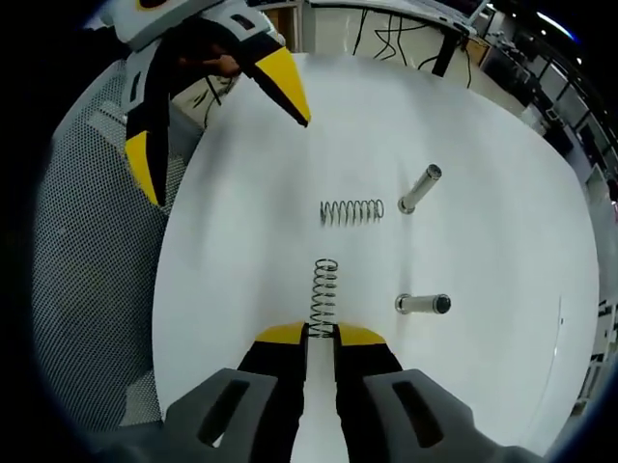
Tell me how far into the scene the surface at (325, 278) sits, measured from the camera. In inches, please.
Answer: 6.2 in.
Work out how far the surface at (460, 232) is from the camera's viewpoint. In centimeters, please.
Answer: 16.8 cm.
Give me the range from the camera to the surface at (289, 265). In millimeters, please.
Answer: 160 mm.
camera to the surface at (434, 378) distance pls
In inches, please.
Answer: 5.0 in.
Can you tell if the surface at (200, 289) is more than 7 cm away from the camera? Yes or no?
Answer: Yes.
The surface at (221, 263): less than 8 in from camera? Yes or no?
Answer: Yes.
